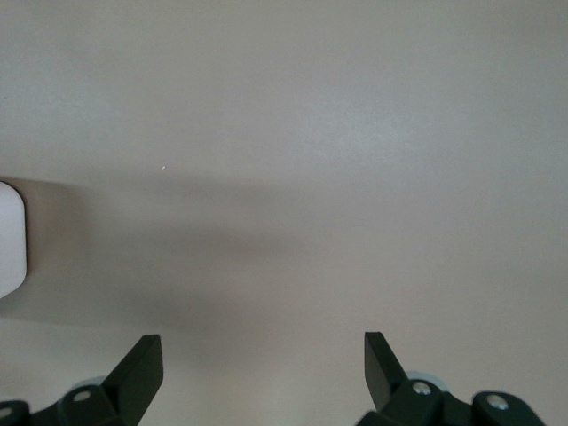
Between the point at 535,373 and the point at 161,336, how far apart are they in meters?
0.667

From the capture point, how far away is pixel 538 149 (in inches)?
20.98

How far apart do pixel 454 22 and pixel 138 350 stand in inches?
23.22

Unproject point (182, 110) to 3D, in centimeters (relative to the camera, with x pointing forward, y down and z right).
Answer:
(54.4, -16.5, -16.5)

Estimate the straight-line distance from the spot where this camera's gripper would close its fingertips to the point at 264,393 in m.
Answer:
0.537

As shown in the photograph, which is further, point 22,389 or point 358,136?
point 22,389

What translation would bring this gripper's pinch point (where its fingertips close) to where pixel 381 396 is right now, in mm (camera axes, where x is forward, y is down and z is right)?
(-37, 8, 46)

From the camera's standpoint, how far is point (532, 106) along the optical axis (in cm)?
52.2

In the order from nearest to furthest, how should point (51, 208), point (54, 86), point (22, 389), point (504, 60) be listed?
point (504, 60) < point (54, 86) < point (51, 208) < point (22, 389)

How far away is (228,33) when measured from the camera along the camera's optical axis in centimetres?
52.2

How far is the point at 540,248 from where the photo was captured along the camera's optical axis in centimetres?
56.0

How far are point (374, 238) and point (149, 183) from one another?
1.260ft

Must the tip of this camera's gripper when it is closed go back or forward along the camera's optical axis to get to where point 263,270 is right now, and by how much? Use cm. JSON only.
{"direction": "forward", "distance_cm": 42.2}

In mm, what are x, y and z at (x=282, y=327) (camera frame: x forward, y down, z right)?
(603, 200, -6)

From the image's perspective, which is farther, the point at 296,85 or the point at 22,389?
the point at 22,389

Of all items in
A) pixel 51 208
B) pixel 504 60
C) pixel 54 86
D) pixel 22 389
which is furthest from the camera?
pixel 22 389

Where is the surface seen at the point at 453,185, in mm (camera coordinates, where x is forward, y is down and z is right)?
(548, -47, 268)

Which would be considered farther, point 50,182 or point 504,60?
point 50,182

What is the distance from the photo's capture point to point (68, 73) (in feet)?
1.774

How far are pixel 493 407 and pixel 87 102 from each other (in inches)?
24.99

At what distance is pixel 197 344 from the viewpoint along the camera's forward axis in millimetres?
615

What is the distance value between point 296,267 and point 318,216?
3.70 inches

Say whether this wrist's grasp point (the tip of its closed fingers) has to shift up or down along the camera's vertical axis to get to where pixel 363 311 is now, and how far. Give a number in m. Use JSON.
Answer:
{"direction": "down", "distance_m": 0.107}

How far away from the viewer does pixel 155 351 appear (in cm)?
14.7

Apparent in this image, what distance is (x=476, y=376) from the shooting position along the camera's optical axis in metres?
0.605

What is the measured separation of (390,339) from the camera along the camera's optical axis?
59.8 cm

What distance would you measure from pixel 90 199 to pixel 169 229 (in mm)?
144
